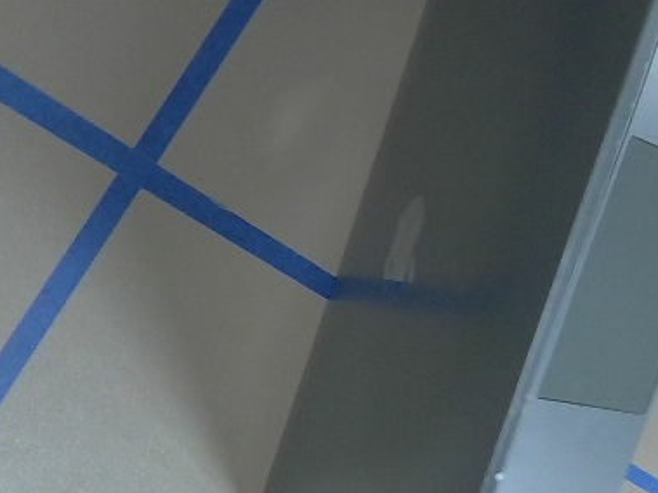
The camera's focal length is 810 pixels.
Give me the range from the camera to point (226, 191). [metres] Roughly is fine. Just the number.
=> 0.30
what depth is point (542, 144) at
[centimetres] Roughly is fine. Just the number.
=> 18
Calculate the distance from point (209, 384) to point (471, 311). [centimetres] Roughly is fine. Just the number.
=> 16
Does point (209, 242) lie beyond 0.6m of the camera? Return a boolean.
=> False
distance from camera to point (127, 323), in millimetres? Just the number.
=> 299
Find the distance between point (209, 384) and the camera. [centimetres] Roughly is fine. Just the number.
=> 32
